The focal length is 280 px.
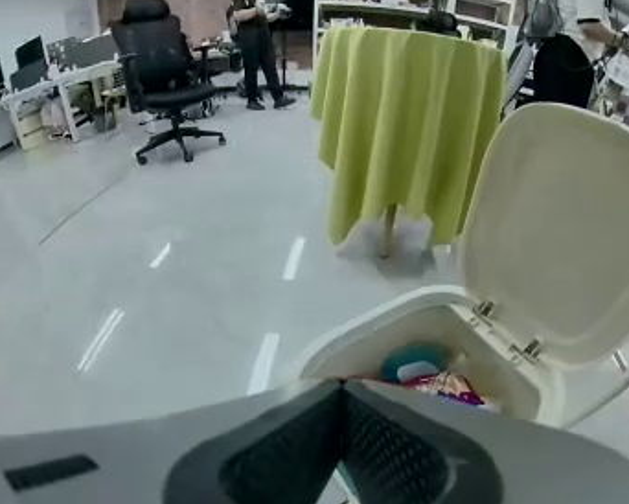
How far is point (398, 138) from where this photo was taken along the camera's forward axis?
70.8cm

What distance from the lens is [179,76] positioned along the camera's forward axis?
1.86 metres

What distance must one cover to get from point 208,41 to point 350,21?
2612 millimetres

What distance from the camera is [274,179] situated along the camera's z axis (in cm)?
156.9

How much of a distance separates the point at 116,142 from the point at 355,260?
2770 millimetres

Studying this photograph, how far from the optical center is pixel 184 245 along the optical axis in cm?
109.2

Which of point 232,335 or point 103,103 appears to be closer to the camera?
point 232,335

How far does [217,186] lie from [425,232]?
3.650 ft

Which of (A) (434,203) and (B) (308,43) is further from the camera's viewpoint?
(B) (308,43)

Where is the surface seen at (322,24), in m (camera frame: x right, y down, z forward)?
(0.048, -3.631, 3.744)

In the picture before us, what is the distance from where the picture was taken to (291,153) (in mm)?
1915

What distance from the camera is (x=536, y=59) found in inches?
39.81

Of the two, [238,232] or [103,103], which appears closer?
[238,232]

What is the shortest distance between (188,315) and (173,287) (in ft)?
0.48

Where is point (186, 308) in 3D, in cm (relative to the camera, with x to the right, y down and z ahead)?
(-40.5, 17.5, 84.6)

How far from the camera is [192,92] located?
1.66 m

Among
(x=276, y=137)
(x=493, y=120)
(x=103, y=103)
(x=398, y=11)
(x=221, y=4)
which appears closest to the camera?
(x=493, y=120)

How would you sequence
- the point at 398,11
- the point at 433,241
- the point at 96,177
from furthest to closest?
the point at 398,11 → the point at 96,177 → the point at 433,241

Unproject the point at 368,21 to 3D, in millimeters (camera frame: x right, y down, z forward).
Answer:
(785, -3735, 3681)

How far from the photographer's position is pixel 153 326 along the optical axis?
0.79m

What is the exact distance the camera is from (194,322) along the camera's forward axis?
2.627ft

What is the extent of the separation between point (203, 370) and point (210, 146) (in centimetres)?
190.7

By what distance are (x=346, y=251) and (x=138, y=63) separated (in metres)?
1.97
